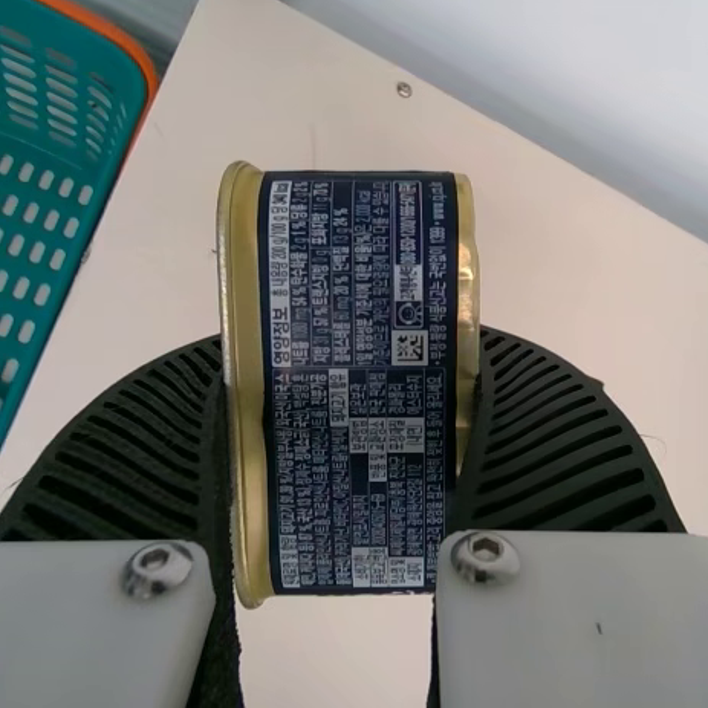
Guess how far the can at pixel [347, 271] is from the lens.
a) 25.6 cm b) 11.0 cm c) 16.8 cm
b
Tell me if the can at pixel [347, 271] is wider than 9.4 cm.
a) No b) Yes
a
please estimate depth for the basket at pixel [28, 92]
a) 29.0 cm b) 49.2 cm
b
